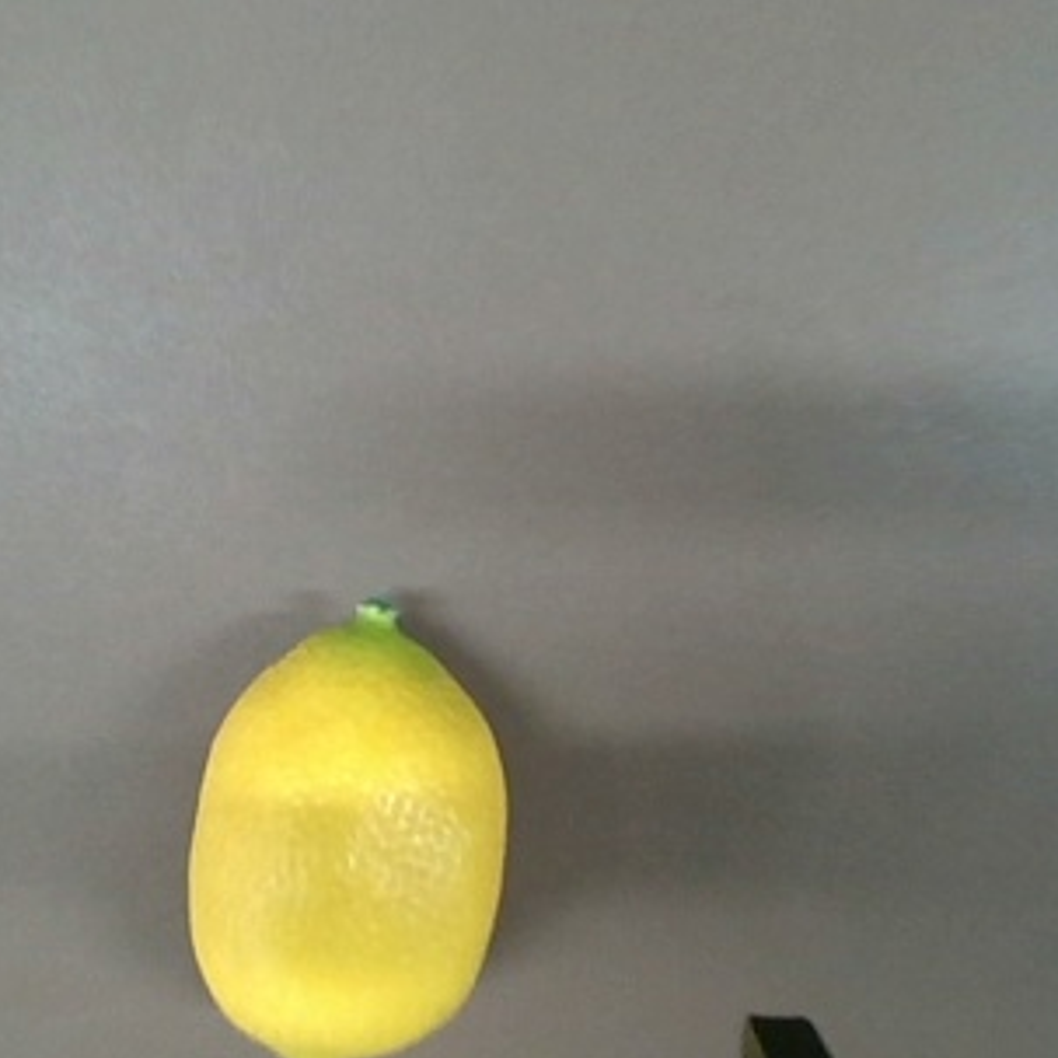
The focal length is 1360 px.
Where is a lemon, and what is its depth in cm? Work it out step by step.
Location: (343, 871)
Opposite edges: (193, 836), (504, 836)
Size in pixels = 504 - 193 = 311 px
True size ~ 5.9 cm
Depth = focal length * true size / size in pixels = 1360 * 5.9 / 311 = 25.8 cm
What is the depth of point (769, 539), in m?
0.30
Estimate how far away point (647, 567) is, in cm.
29.8
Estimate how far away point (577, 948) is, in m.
0.31
